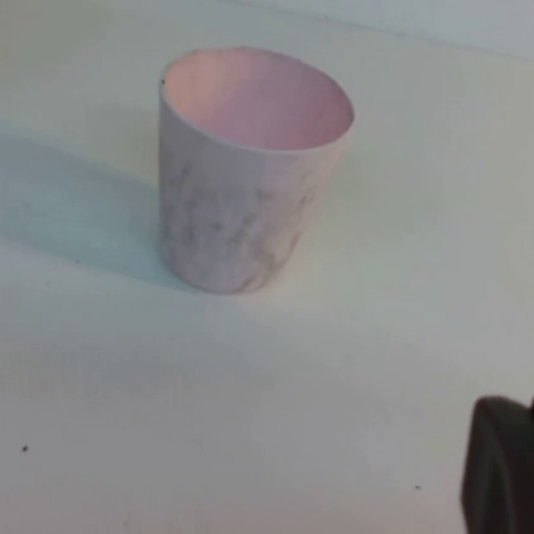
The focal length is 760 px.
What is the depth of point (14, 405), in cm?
26.5
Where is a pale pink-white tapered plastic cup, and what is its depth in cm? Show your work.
Position in the image: (255, 123)
Edges: (256, 49), (256, 288)
Size in pixels = 288 - 49 = 239 px
True size: about 9.9 cm
Depth = focal length * true size / size in pixels = 760 * 9.9 / 239 = 31.5 cm
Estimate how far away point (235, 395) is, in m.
0.284
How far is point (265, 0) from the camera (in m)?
0.535
